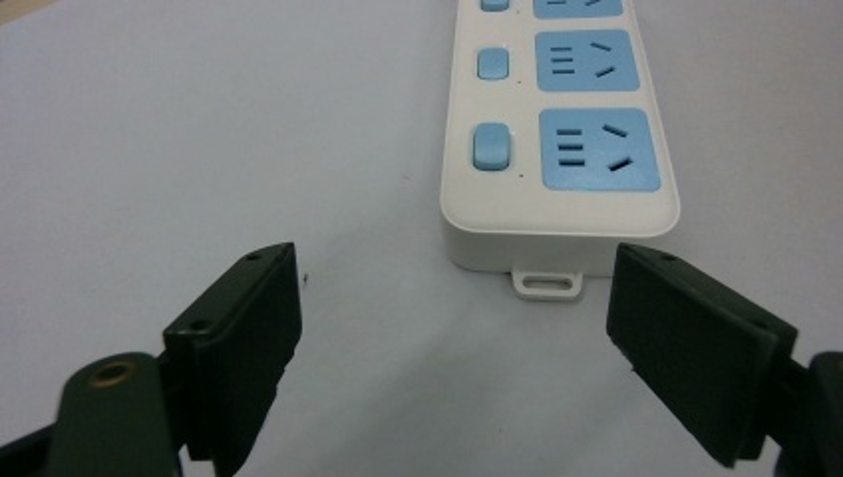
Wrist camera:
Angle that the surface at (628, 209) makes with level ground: 2 degrees
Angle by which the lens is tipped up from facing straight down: 31 degrees
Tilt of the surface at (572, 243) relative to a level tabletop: 79 degrees
